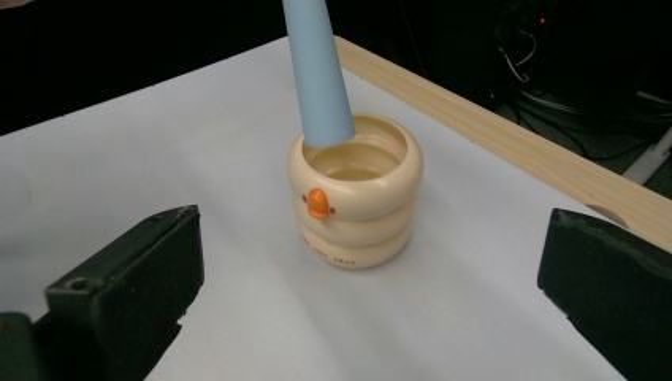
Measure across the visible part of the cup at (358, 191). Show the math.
Actual size ≈ 9.6 cm
Endpoints: (295, 204), (421, 179)
Apparent size = √((421 − 295)² + (204 − 179)²) = 128 px
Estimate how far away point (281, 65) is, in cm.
55.8
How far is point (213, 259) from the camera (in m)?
0.31
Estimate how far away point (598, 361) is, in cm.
23.7
